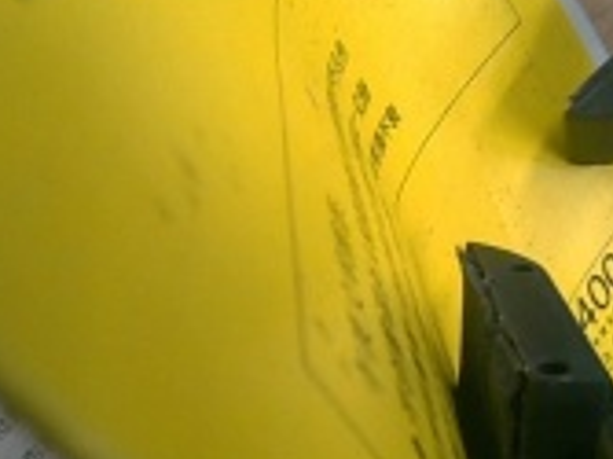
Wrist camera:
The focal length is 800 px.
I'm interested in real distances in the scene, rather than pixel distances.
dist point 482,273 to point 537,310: 0.010 m
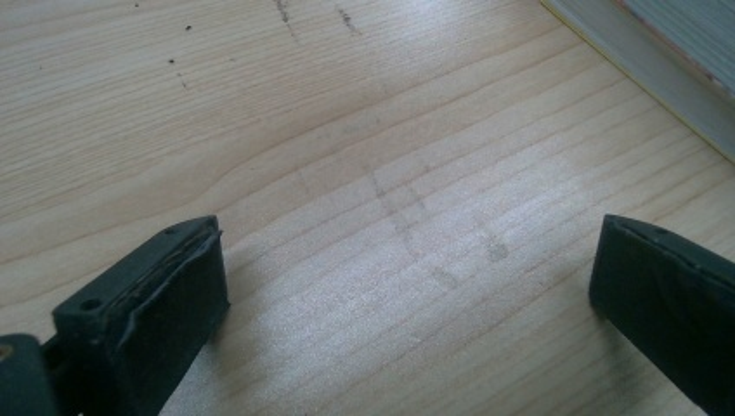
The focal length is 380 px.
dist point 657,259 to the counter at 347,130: 0.085 m
